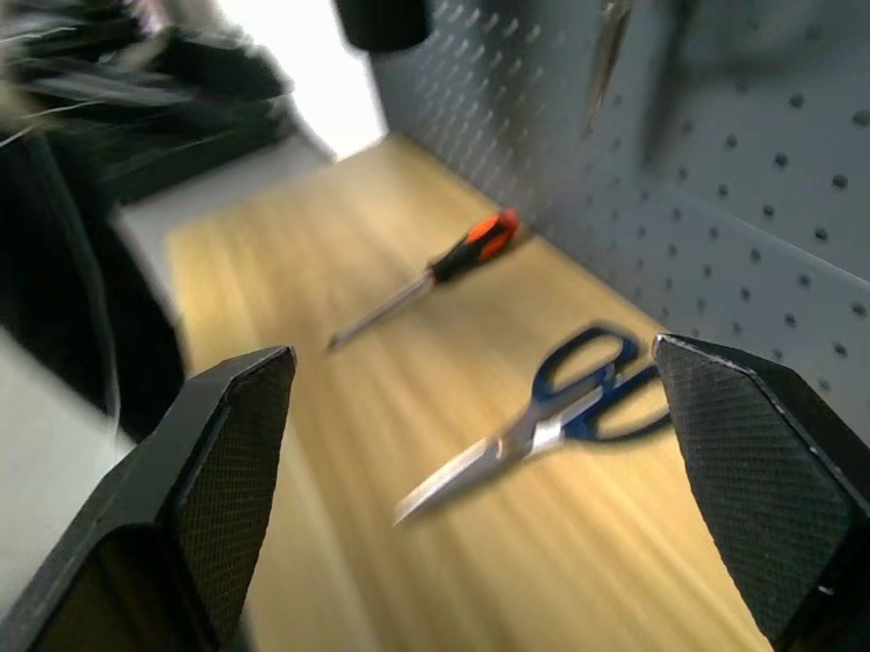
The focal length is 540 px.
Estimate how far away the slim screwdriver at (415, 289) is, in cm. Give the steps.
Real size: about 18.7 cm
Opposite edges: (331, 350), (517, 217)
Size in pixels = sqrt((517 - 331)^2 + (350 - 217)^2) = 229 px
Distance from the camera = focal length * real size / size in pixels = 540 * 18.7 / 229 = 44.1 cm
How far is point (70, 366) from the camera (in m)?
0.857
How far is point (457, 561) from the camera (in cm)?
26.3
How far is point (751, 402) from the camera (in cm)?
7.5
